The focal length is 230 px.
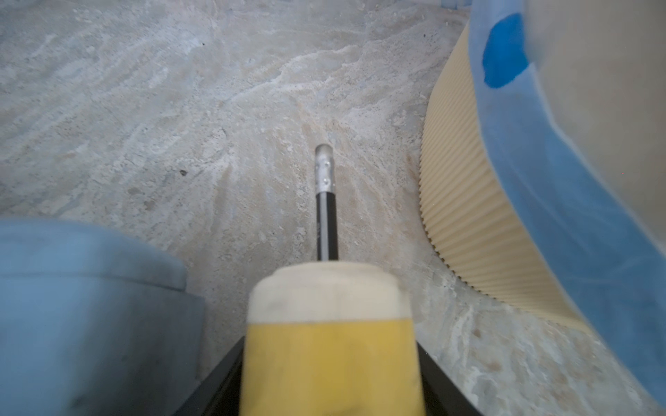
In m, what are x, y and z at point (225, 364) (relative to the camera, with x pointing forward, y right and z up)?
(0.073, -0.032, -0.045)

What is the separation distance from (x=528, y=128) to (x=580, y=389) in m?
0.157

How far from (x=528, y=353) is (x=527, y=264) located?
77mm

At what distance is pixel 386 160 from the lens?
176mm

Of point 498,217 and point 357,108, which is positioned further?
point 357,108

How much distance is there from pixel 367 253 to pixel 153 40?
0.750 feet

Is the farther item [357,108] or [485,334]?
[357,108]

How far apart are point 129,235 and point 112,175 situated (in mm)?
40

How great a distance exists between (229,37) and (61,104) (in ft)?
0.415

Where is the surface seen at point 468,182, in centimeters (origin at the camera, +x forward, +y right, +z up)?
(11.4, 6.9, 1.3)

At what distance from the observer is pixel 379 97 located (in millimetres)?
200

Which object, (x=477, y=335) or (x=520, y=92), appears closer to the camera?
(x=520, y=92)

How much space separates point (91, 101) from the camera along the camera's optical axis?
0.158 m

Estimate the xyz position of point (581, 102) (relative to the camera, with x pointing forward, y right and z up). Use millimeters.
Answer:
(64, 70, 28)

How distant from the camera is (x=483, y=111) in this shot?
0.311 feet

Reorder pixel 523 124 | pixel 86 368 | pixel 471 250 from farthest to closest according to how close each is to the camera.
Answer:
1. pixel 471 250
2. pixel 523 124
3. pixel 86 368

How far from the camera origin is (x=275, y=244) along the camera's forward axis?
0.139 m

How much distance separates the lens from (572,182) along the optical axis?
6.9 cm

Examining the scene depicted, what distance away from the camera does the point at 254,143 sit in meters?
0.164

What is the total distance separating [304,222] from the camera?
0.147m

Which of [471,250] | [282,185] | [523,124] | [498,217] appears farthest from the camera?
[282,185]

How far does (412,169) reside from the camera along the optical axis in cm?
17.6

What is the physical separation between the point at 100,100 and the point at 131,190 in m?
0.074
